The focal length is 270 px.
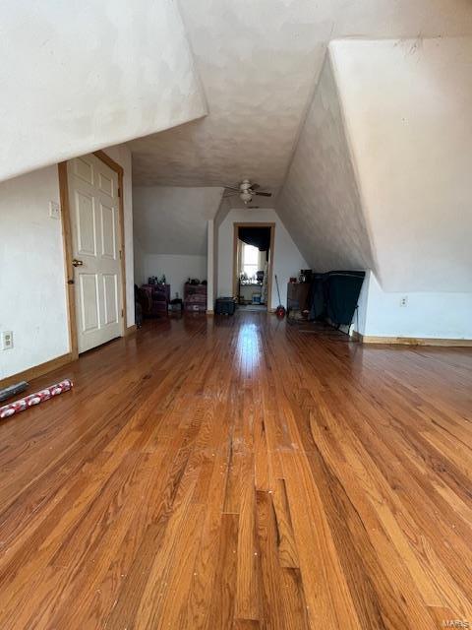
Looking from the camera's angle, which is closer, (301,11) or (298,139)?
(301,11)

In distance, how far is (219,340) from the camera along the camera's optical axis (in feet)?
11.2

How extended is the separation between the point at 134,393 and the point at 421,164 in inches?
114

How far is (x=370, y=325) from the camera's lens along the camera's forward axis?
346 cm

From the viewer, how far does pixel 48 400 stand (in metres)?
1.74

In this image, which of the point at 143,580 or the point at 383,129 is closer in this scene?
the point at 143,580

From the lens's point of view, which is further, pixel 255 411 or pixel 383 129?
pixel 383 129

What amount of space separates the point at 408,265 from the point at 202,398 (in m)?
2.76

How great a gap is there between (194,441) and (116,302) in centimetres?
243

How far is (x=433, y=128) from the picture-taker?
82.7 inches

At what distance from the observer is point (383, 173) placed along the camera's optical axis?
2402 mm

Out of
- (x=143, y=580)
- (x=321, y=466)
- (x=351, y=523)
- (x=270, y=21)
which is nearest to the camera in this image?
(x=143, y=580)

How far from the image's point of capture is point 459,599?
2.24ft

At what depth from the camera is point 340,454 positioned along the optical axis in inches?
49.0

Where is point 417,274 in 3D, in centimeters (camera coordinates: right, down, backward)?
(210, -47, -317)

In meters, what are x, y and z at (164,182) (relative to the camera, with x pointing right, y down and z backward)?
(-1.21, -2.25, -4.66)

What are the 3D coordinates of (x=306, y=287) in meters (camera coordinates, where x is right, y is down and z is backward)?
(1.41, -0.54, -5.51)

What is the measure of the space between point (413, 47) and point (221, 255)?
474 cm

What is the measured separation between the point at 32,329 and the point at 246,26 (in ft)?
8.33

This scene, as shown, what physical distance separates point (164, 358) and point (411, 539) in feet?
7.08

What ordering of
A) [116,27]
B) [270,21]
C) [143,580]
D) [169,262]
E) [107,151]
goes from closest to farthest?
[143,580] < [116,27] < [270,21] < [107,151] < [169,262]

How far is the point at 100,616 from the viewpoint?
0.63 metres

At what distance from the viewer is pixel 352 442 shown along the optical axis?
1.34 metres
